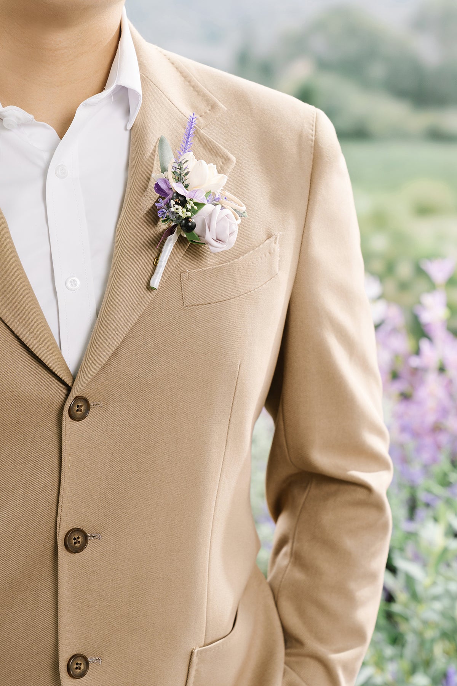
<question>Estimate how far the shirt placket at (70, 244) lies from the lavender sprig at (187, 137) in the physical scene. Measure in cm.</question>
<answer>14.7 centimeters.</answer>
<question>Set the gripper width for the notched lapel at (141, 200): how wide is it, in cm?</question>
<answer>9.3 centimeters.</answer>
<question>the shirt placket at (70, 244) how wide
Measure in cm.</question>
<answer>3.3 centimeters.</answer>
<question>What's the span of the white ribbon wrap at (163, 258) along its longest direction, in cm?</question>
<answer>6.0 centimeters.</answer>
